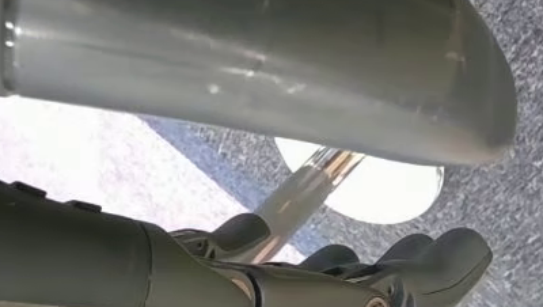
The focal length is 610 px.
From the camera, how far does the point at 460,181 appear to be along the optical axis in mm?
963

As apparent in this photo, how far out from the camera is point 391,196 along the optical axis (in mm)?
1074

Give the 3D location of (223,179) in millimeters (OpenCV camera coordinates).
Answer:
(-113, 62, 1502)

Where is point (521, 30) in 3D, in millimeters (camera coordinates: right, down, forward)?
(319, -156, 736)

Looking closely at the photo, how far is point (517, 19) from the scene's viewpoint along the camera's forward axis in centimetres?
73.0

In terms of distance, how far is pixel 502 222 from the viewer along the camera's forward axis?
964 millimetres

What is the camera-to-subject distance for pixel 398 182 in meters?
1.04

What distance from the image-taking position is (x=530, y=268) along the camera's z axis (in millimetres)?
992

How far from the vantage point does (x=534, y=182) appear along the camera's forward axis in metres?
0.87

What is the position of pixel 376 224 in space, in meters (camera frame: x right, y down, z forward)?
(0.207, 0.138, 1.186)

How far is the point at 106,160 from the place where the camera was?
184.1cm

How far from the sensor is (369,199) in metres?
1.11
